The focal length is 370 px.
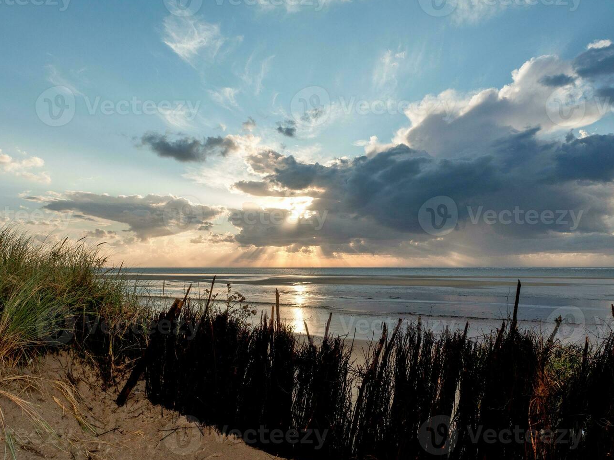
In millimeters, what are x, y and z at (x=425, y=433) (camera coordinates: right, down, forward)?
(1099, 1890, 3450)

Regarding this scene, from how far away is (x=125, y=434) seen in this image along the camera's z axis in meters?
3.88

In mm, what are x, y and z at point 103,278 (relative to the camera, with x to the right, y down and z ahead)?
(-3157, 754, 5748)

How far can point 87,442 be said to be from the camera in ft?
11.8

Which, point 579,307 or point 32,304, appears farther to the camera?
point 579,307

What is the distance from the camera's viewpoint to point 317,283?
118 feet

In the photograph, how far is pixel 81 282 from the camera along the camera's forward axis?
17.6 ft

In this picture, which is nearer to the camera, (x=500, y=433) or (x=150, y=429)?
(x=500, y=433)

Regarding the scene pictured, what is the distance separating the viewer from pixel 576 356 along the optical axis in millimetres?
4208

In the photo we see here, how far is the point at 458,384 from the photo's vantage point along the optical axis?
3542 mm

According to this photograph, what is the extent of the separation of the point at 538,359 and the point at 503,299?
19544 mm

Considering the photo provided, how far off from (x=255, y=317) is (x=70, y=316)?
862 cm

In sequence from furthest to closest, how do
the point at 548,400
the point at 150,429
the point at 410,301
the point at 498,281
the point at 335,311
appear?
the point at 498,281 > the point at 410,301 > the point at 335,311 > the point at 150,429 > the point at 548,400

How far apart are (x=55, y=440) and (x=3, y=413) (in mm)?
515

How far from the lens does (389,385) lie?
3580 millimetres

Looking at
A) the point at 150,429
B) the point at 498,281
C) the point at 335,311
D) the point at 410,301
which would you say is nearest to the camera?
the point at 150,429

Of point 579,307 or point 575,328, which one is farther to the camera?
point 579,307

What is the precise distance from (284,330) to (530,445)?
7.98 ft

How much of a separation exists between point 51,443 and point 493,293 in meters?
25.4

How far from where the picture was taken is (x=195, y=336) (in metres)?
4.21

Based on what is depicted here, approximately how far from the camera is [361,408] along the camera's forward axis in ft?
12.0

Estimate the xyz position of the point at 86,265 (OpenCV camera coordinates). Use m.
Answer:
(-3.36, 0.54, 5.63)

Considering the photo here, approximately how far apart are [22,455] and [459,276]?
56810 mm
